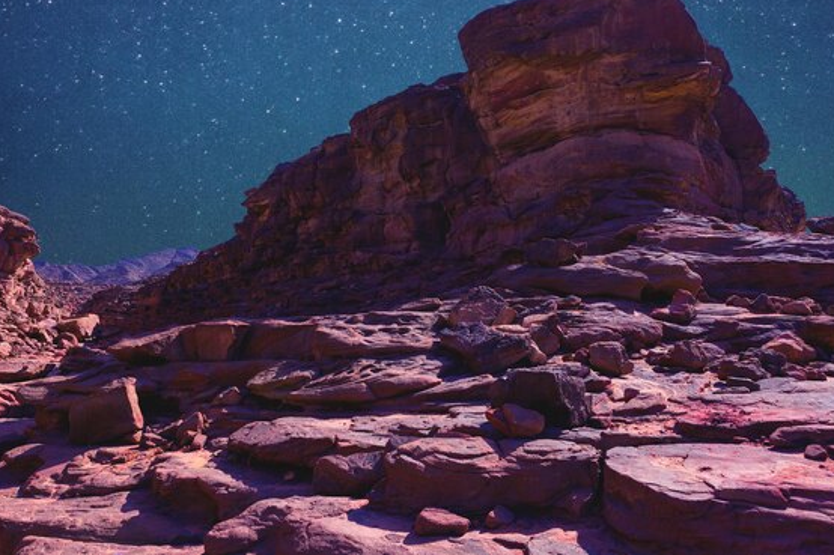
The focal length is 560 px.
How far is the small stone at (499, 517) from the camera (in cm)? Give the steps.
Edges: (484, 517), (515, 517)
Actual span ≈ 30.7 cm
Apparent span = 515 − 484 = 31 px
Distance = focal length × actual span ÷ apparent span = 560 × 30.7 ÷ 31 = 554.6 cm
